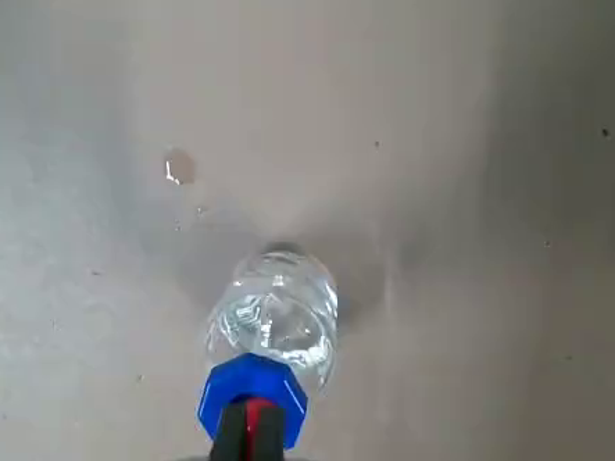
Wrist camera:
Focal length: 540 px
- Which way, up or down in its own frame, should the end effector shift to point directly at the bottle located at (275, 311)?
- Up.
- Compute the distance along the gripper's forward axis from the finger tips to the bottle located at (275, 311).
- 56 mm forward.
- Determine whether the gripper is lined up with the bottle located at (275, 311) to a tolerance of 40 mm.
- yes
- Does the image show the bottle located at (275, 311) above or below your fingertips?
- Above.
